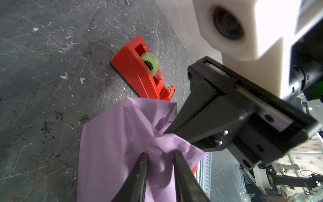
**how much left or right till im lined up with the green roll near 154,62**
1.1 cm to the left

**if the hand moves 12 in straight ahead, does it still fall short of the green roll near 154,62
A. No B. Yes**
A

